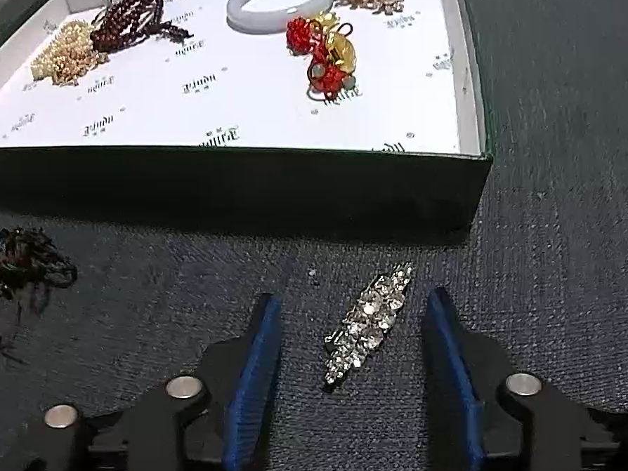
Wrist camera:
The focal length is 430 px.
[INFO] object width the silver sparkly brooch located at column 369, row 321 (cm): 1.3
